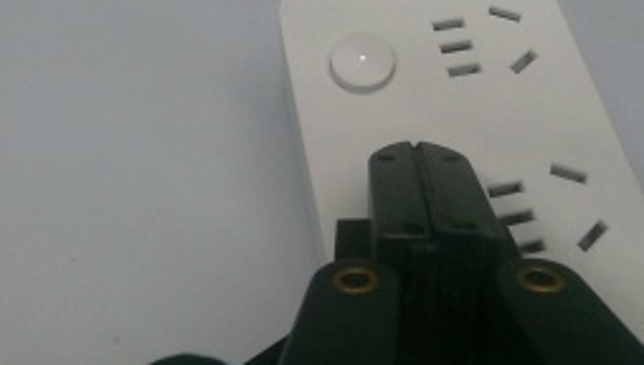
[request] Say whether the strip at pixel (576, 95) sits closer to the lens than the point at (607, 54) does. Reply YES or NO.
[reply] YES
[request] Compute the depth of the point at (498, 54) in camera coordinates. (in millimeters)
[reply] 136 millimeters
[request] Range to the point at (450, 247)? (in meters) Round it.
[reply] 0.07 meters
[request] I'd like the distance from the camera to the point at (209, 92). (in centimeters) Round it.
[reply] 16 centimeters
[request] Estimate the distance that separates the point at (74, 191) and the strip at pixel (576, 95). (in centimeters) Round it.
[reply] 13 centimeters
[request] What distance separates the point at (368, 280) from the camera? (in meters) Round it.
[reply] 0.07 meters
